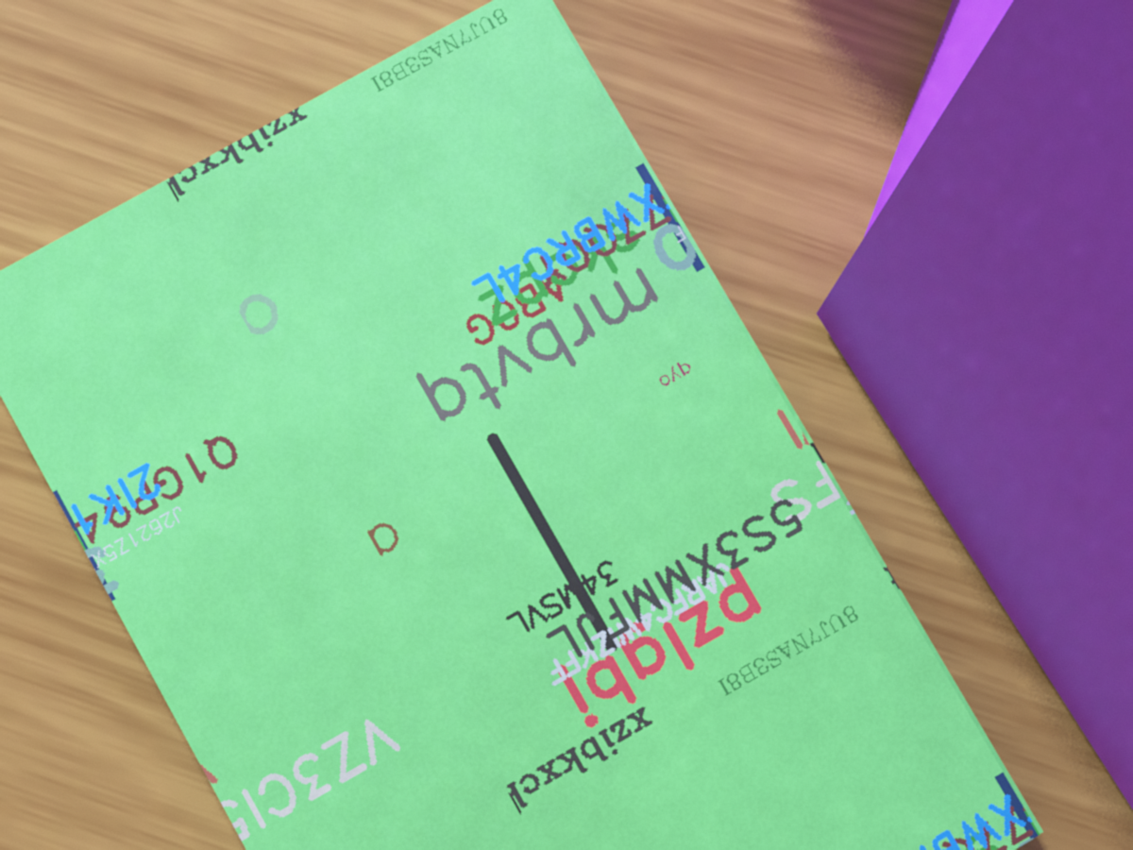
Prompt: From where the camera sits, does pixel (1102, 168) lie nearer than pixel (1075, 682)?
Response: yes

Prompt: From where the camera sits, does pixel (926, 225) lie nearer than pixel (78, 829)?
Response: yes

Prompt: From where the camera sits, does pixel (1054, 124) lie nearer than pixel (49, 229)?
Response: yes

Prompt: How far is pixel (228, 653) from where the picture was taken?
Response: 16.4 in

